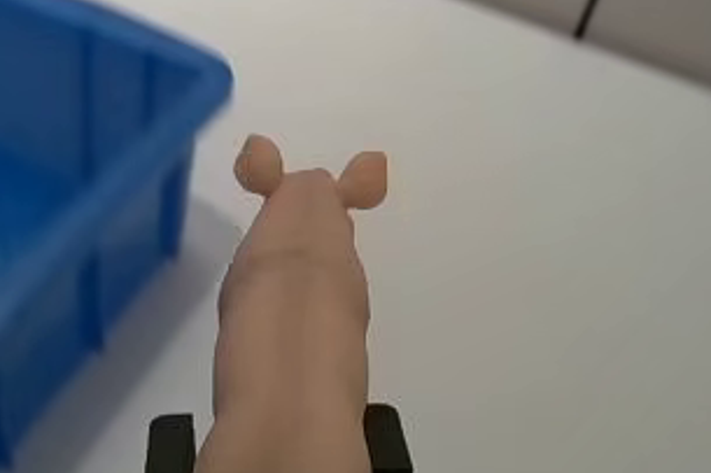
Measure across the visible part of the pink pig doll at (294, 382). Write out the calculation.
Real span ≈ 2.7 cm
Endpoints: (216, 372), (366, 392)
Span in pixels = √((366 − 216)² + (392 − 372)²) = 151 px
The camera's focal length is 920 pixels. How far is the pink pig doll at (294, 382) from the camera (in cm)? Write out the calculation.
Depth = focal length × real span / span in pixels = 920 × 2.7 / 151 = 16.5 cm
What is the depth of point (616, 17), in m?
0.453
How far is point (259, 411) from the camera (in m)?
0.154
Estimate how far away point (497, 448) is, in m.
0.277
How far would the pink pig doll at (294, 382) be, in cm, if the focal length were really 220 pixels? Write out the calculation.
Depth = focal length × real span / span in pixels = 220 × 2.7 / 151 = 3.9 cm
